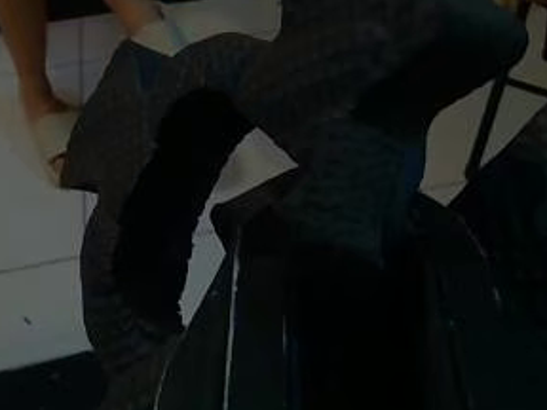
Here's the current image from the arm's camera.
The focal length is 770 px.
the foam at (320, 137) camera distance - 0.086 m
the surface at (287, 198) depth value - 0.084 m
estimated depth of the surface at (206, 331) - 0.079 m
